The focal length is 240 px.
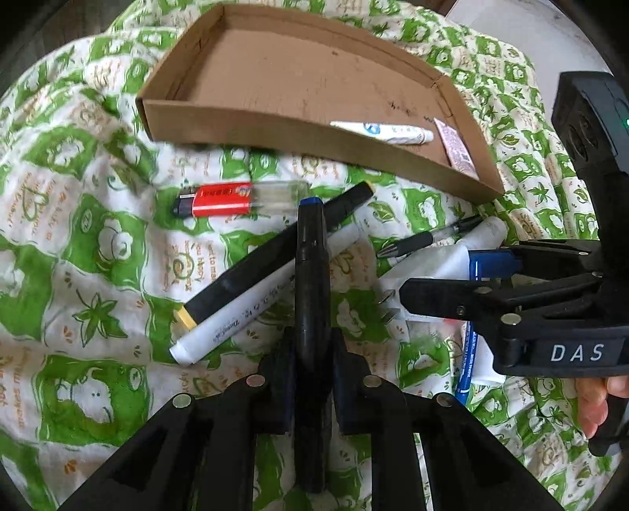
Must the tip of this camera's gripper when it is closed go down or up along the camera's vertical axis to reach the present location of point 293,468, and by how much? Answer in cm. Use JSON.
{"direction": "down", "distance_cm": 5.2}

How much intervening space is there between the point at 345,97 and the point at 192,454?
244 millimetres

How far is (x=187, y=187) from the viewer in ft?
0.427

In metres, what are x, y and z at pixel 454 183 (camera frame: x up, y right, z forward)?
(0.071, 0.121, 0.168)

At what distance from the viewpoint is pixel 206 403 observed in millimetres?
67

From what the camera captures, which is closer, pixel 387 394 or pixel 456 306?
pixel 387 394

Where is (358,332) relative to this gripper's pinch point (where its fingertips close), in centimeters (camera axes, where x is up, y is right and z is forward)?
(-0.2, 2.8, 0.4)

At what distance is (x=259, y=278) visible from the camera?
0.115 meters

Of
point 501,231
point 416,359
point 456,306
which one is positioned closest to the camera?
point 456,306

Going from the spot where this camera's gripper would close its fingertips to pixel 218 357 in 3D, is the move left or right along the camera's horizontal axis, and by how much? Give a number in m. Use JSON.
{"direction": "left", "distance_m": 0.042}

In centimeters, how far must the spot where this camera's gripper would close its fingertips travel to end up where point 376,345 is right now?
4.1

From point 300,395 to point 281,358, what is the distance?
0.019 metres

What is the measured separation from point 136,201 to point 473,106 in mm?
396

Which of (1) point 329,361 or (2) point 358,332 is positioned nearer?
(1) point 329,361

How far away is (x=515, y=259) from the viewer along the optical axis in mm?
115

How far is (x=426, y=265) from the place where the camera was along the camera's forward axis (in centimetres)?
13.1

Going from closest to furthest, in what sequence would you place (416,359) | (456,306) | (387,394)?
(387,394) → (456,306) → (416,359)

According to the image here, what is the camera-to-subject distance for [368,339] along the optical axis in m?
0.136

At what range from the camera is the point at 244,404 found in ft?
0.208

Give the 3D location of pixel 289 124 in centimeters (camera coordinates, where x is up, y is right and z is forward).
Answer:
(7.7, -1.1, 11.3)

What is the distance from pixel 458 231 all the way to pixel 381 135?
4.19 inches

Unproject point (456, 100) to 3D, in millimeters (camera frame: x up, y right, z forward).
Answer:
(216, 187, 211)

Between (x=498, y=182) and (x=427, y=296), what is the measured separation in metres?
0.185

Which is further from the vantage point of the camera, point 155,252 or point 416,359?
point 416,359

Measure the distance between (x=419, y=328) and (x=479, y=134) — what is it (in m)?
0.232

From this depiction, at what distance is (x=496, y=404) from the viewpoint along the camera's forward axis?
137mm

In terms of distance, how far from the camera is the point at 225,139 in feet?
0.406
